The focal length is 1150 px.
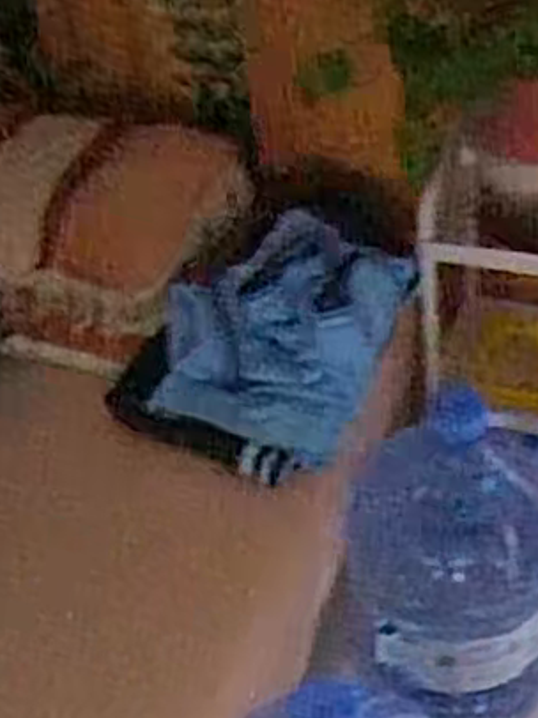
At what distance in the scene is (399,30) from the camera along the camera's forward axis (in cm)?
116.2

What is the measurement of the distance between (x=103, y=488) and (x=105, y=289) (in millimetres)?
232

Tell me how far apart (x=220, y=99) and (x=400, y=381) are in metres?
0.405

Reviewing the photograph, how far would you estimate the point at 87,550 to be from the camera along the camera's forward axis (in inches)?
51.05

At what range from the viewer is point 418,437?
4.330 feet

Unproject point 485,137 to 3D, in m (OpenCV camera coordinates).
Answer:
(0.229, -0.233, 1.227)

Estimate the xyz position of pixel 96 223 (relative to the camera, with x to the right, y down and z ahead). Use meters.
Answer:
(-0.192, -0.150, 1.318)

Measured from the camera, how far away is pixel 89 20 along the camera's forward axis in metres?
1.358

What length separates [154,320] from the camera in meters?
1.220

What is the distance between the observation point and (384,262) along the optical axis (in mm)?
1287

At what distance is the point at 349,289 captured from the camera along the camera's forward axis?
1.255m

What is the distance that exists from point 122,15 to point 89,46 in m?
0.058

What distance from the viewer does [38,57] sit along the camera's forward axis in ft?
4.513

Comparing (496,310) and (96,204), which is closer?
(96,204)

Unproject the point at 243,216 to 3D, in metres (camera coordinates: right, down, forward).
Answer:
(-0.028, -0.159, 1.320)

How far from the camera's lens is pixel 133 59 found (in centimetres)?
137.4

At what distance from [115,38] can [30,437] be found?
47.0cm

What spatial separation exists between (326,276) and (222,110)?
290 millimetres

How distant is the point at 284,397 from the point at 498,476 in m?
0.306
